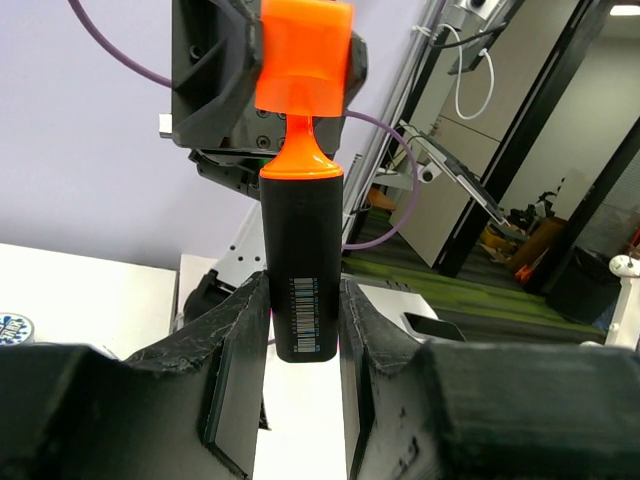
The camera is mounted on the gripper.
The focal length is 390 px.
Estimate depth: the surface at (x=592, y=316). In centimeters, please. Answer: Around 386.6 cm
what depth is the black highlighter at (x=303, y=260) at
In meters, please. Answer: Around 0.133 m
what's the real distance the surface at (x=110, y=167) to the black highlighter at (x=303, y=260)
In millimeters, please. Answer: Around 667 mm
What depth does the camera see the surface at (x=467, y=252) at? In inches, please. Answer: Around 142.2 in
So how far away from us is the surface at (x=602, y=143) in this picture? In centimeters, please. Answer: Around 367.7 cm
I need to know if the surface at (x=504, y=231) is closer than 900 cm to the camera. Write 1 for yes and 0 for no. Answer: 1
